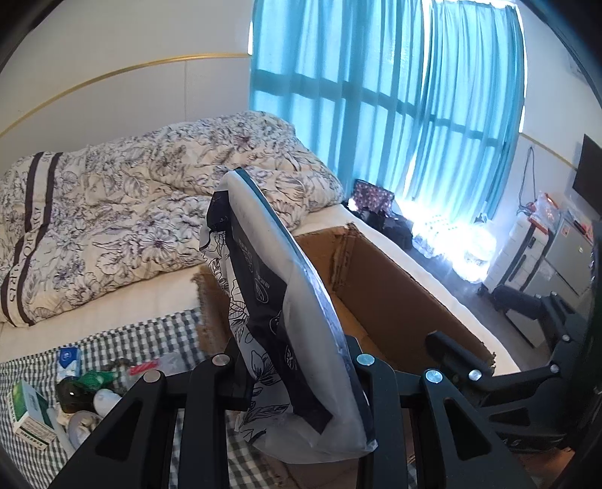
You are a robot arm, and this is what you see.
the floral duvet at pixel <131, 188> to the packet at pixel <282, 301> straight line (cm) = 71.9
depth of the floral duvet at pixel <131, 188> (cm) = 56.1
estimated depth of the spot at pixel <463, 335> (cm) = 19.0
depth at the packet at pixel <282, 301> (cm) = 8.1
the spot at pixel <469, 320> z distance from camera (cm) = 36.8
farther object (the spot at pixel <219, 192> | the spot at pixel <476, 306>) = spot at pixel <476, 306>
